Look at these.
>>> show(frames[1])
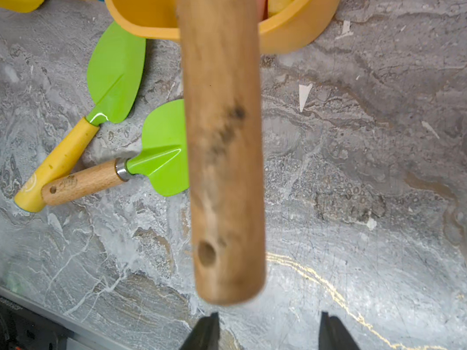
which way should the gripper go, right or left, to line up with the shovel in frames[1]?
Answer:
left
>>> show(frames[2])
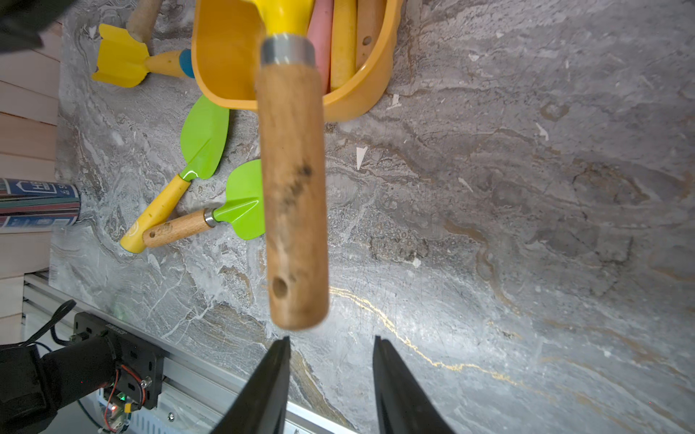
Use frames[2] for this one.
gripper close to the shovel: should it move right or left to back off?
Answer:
right
